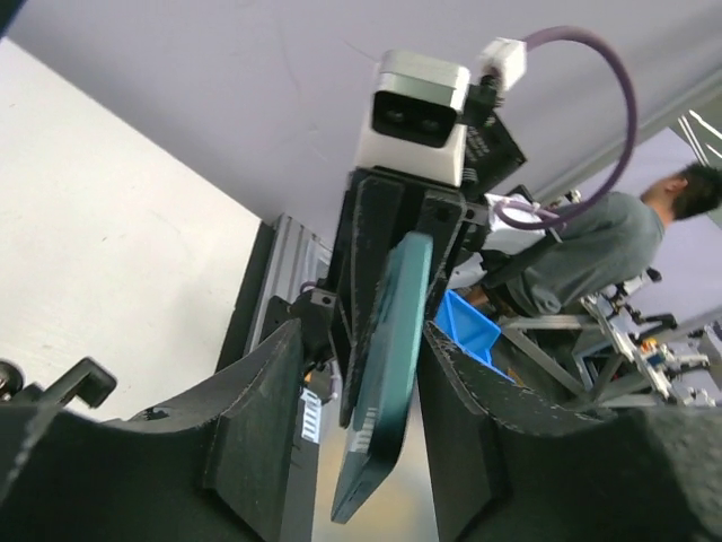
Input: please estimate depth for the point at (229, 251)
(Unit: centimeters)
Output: 66.8 cm.
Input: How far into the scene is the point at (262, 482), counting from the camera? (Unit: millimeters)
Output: 84 mm.
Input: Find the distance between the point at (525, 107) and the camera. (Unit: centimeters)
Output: 68.2 cm.
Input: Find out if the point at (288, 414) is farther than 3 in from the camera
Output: Yes.
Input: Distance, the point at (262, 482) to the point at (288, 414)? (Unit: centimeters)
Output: 2.7 cm.
